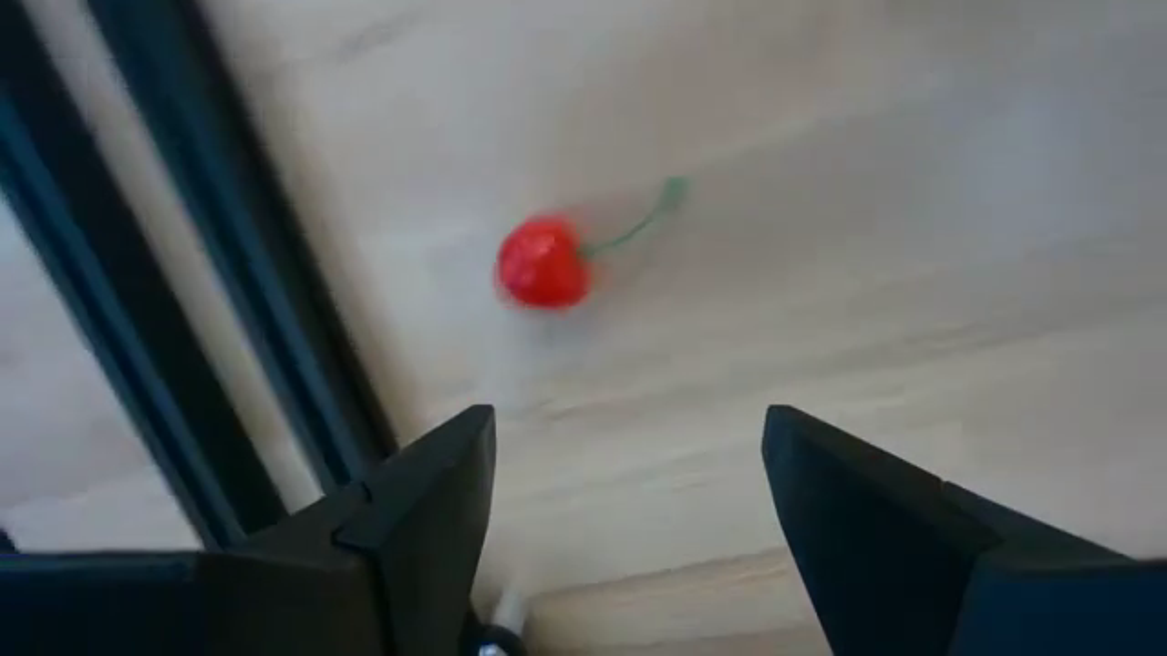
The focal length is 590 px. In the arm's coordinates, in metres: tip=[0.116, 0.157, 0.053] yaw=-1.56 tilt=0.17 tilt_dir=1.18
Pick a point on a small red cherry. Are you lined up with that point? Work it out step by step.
Small red cherry: at (544, 265)
Spot straight below the gripper: (660, 332)
Error right in the picture ≈ -0.032 m
Error up in the picture ≈ 0.021 m
Picture right, in the arm's axes = (cos(yaw), sin(yaw)) = (cos(-1.56), sin(-1.56)) = (0.011, -1.000)
Picture up, in the arm's axes = (-sin(yaw), cos(yaw)) = (1.000, 0.011)
Move = error right × picture right + error up × picture up = -0.032 × (0.011, -1.000) + 0.021 × (1.000, 0.011) = (0.021, 0.032) m
Target = tip + move = (0.116, 0.157) + (0.021, 0.032) = (0.137, 0.189) m
Length of the move = √(0.021² + 0.032²) = 0.038 m
Lined up (within 0.02 m)? 0.038 ≥ 0.02, so no
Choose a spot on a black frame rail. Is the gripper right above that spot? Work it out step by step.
Black frame rail: at (270, 292)
Spot straight below the gripper: (660, 332)
Error right in the picture ≈ -0.117 m
Error up in the picture ≈ 0.012 m
Picture right, in the arm's axes = (cos(yaw), sin(yaw)) = (cos(-1.56), sin(-1.56)) = (0.011, -1.000)
Picture up, in the arm's axes = (-sin(yaw), cos(yaw)) = (1.000, 0.011)
Move = error right × picture right + error up × picture up = -0.117 × (0.011, -1.000) + 0.012 × (1.000, 0.011) = (0.011, 0.117) m
Target = tip + move = (0.116, 0.157) + (0.011, 0.117) = (0.127, 0.274) m
Length of the move = √(0.011² + 0.117²) = 0.118 m
Lined up (within 0.02 m)? 0.118 ≥ 0.02, so no
